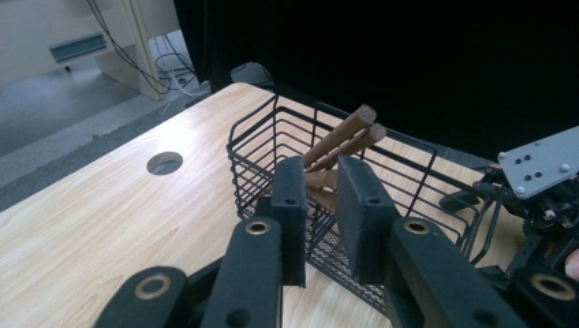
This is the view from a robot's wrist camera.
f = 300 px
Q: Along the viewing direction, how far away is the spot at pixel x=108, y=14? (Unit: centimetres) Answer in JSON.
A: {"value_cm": 126.4}
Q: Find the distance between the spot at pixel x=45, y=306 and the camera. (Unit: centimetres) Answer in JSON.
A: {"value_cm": 27.5}
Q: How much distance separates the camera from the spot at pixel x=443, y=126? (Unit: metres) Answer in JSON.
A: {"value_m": 1.244}
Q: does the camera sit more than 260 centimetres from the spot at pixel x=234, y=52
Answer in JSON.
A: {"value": false}
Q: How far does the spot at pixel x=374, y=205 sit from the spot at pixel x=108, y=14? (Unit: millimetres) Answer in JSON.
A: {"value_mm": 1577}
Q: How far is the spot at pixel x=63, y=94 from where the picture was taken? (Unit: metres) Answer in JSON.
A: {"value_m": 1.652}
